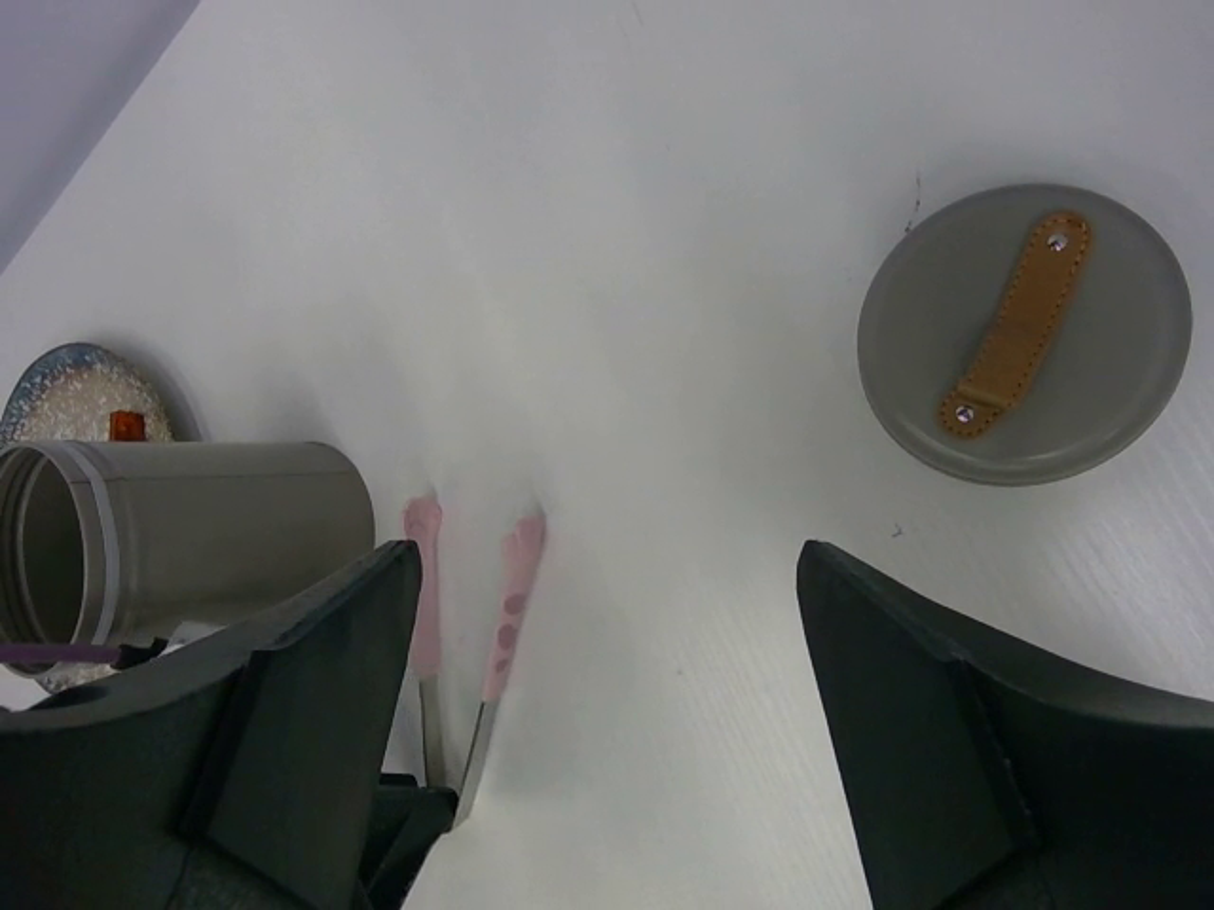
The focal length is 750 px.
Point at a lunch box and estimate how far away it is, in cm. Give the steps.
Pixel: (230, 512)
Edge pixels: (187, 442), (187, 622)
Size in the image = 622 - 442 = 180 px
Physical size ≈ 8.9 cm
Distance from the camera = focal length × physical size / size in the image = 750 × 8.9 / 180 = 37.1 cm
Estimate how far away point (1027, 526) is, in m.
0.278
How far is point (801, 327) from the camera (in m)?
0.317
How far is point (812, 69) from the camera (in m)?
0.312
